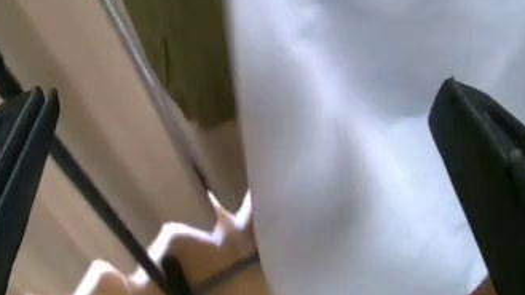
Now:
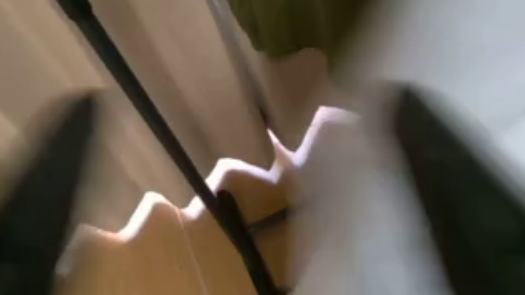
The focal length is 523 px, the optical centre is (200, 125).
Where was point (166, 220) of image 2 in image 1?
[114, 289]
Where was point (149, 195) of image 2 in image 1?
[96, 264]
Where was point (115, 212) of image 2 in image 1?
[62, 282]
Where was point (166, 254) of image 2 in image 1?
out of view
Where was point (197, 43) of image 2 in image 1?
[132, 115]
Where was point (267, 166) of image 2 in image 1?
[210, 230]
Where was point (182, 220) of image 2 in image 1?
[130, 288]
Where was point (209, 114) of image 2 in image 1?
[150, 180]
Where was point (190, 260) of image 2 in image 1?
out of view
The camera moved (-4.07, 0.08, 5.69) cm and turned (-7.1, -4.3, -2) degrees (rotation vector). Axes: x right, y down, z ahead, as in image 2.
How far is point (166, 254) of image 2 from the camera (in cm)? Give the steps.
Match in image 1: out of view, so can't triangulate
Estimated depth ≈ 116.9 cm
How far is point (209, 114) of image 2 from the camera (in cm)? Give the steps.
Match in image 1: (150, 180)
Lens distortion: small
Corrected for the turn = (150, 180) rotated by (7.1, 4.3, 2) degrees = (189, 114)
Parallax in x = 189 − 209 = -20 px
Pixels from centre = 189 − 200 = -11 px
Depth = (focal length × move right − pixels from centre × move ahead) / parallax = (523 × (-4.07) − (-11) × 5.69) / (-20) = (-2128.61 − (-62.59)) / (-20) = -2066.02 / (-20) = 103.3 cm
